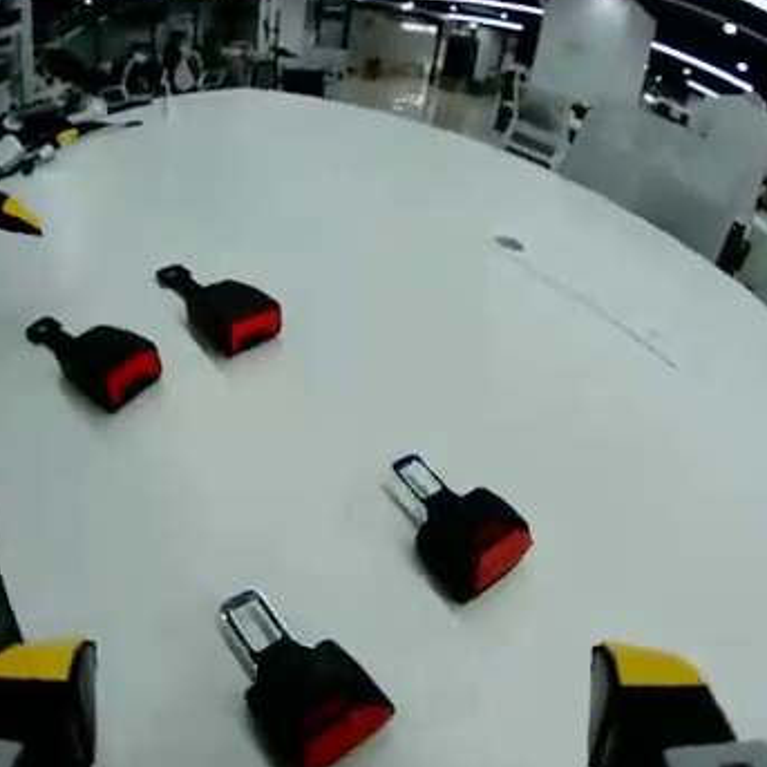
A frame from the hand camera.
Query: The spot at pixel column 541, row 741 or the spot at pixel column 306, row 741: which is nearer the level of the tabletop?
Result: The spot at pixel column 541, row 741
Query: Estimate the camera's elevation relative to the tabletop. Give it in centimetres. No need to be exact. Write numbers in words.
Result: Twenty-two centimetres
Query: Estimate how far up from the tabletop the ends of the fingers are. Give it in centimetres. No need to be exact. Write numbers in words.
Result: Eight centimetres
